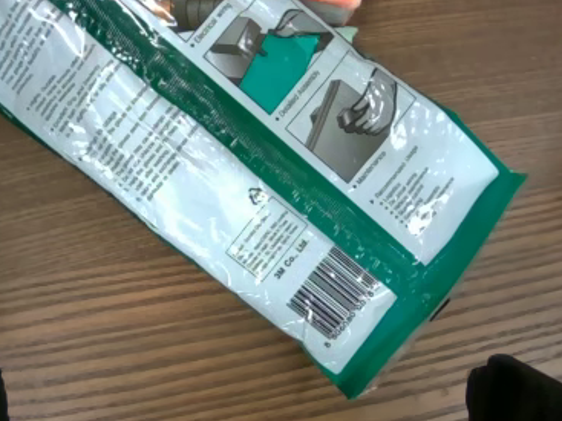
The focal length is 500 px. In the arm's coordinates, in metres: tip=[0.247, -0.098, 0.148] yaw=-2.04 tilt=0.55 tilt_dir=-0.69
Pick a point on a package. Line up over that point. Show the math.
Package: pixel (320, 186)
Going straight down, the gripper lands at: (201, 294)
Gap right in the picture ≈ 0.051 m
Gap up in the picture ≈ 0.052 m
Picture right, in the arm's axes = (cos(yaw), sin(yaw)) = (cos(-2.04), sin(-2.04)) = (-0.452, -0.892)
Picture up, in the arm's axes = (-sin(yaw), cos(yaw)) = (0.892, -0.452)
Move = gap right × picture right + gap up × picture up = 0.051 × (-0.452, -0.892) + 0.052 × (0.892, -0.452) = (0.023, -0.069) m
Target = tip + move = (0.247, -0.098) + (0.023, -0.069) = (0.270, -0.167) m
Distance to move = √(0.023² + (-0.069)²) = 0.073 m
Lined up to begin with (within 0.02 m)? 0.073 ≥ 0.02, so no
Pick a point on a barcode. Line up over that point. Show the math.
Barcode: pixel (333, 294)
Going straight down, the gripper lands at: (201, 294)
Gap right in the picture ≈ 0.059 m
Gap up in the picture ≈ 0.002 m
Picture right, in the arm's axes = (cos(yaw), sin(yaw)) = (cos(-2.04), sin(-2.04)) = (-0.452, -0.892)
Picture up, in the arm's axes = (-sin(yaw), cos(yaw)) = (0.892, -0.452)
Move = gap right × picture right + gap up × picture up = 0.059 × (-0.452, -0.892) + 0.002 × (0.892, -0.452) = (-0.025, -0.054) m
Target = tip + move = (0.247, -0.098) + (-0.025, -0.054) = (0.222, -0.152) m
Distance to move = √((-0.025)² + (-0.054)²) = 0.060 m
Lined up to begin with (within 0.02 m)? 0.060 ≥ 0.02, so no
